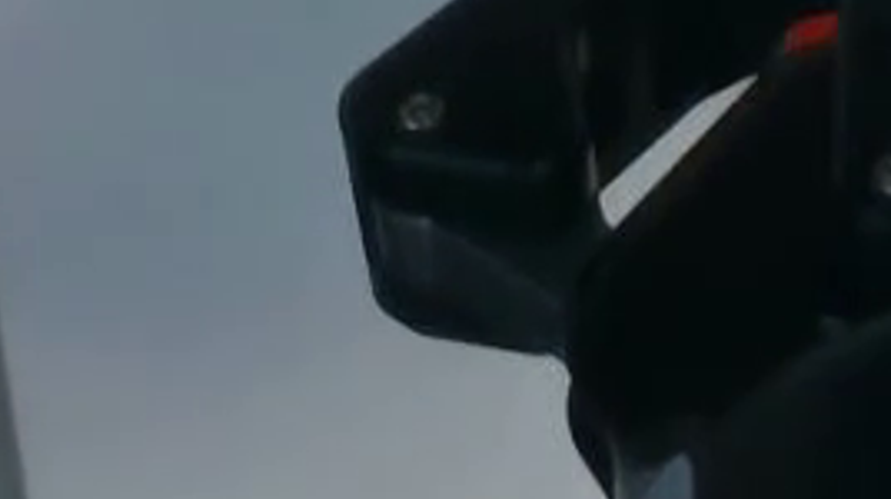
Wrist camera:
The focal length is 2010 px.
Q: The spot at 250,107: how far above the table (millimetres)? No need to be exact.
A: 0 millimeters.
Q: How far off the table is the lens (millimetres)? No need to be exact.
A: 303 millimeters.
